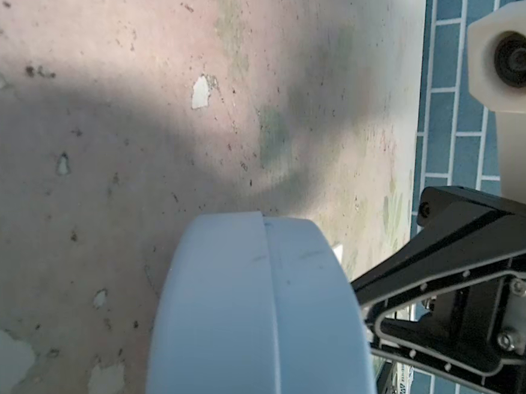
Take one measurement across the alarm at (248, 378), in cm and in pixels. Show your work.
Actual span ≈ 4.1 cm
Edges: (147, 378), (374, 379)
Apparent span = √((374 - 147)² + (379 - 378)²) = 227 px
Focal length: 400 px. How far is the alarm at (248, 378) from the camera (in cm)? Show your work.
Distance = focal length × actual span / apparent span = 400 × 4.1 / 227 = 7.2 cm
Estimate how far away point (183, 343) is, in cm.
7.3
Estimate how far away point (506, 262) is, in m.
0.149
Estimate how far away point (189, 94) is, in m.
0.132
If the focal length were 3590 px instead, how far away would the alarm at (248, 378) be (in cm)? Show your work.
Distance = focal length × actual span / apparent span = 3590 × 4.1 / 227 = 64.8 cm
